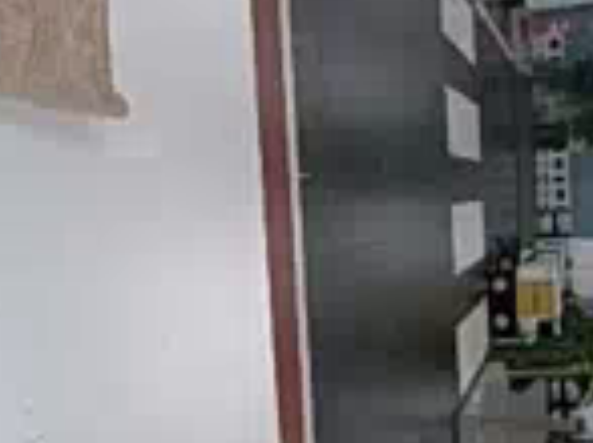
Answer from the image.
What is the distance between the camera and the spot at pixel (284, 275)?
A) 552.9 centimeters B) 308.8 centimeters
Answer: B
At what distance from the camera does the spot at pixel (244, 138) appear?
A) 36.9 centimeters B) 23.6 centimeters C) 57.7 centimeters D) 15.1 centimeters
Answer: C
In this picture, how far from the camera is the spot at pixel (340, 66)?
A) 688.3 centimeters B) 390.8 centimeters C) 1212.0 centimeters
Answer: B
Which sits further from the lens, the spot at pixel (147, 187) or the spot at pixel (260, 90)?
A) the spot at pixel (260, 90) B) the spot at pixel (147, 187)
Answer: A
